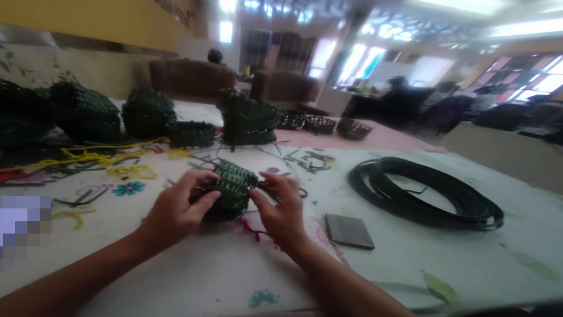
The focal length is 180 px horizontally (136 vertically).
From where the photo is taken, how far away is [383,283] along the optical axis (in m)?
0.291

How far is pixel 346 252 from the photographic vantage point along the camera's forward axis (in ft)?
1.097

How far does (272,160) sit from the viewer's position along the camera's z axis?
0.607 m

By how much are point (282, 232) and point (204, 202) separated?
11.8cm

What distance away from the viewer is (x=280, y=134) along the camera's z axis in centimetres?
86.8

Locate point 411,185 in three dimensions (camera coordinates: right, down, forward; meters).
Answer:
(0.390, 0.115, 0.628)

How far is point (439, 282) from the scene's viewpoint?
1.056 ft

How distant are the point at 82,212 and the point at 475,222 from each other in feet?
2.792

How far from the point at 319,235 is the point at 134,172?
470 mm

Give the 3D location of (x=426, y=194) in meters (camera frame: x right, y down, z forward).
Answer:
(0.416, 0.142, 0.604)

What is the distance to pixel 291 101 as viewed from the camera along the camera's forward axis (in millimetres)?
1847

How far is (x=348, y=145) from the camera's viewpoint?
88.2 cm

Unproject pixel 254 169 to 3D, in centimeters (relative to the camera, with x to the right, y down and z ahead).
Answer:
(-8.3, 4.3, 53.7)

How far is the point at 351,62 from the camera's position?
567.3cm

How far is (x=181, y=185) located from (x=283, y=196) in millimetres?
143

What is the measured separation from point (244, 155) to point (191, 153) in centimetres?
17.3

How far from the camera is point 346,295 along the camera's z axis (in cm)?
23.2

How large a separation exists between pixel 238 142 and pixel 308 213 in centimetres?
40.1
